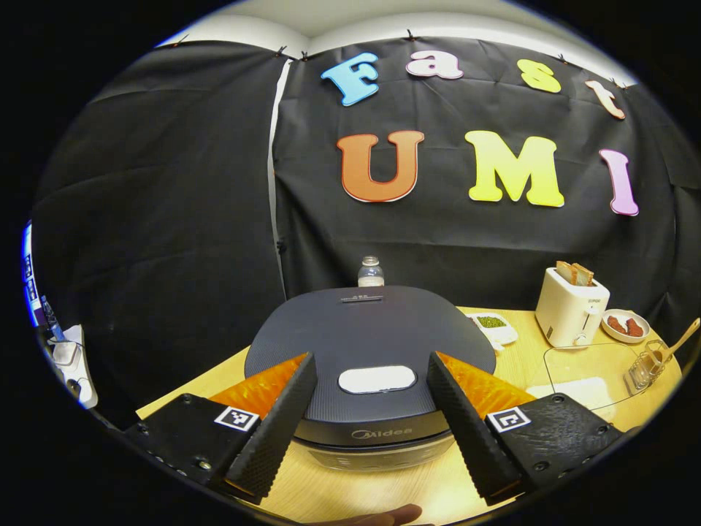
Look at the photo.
depth to the button at (377, 379) = 131 mm
sensor-to-rice cooker at (372, 343) distance = 174 mm
camera depth of the point at (547, 386) = 219 mm
the point at (320, 260) camera depth = 897 mm
d_depth(the point at (382, 340), the point at (288, 375)) = 64 mm
